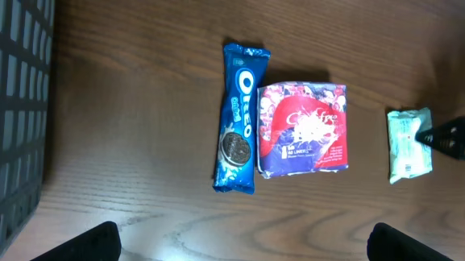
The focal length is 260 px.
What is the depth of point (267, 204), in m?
0.400
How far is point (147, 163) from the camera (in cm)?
33.6
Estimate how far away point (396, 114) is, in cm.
45.5
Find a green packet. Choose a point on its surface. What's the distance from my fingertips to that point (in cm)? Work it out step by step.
Where the fingertips would meet: pixel (239, 238), depth ≈ 9.5 cm
Green packet: pixel (409, 122), depth ≈ 45.2 cm
Ahead = object depth − fingertip depth = 45.2 − 9.5 = 35.7 cm
Right of the fingertips ≈ 29.2 cm
Down from the fingertips ≈ -7.5 cm
Straight-line distance = √(ahead² + right² + down²) = √(35.7² + 29.2² + (-7.5)²) = 46.7 cm
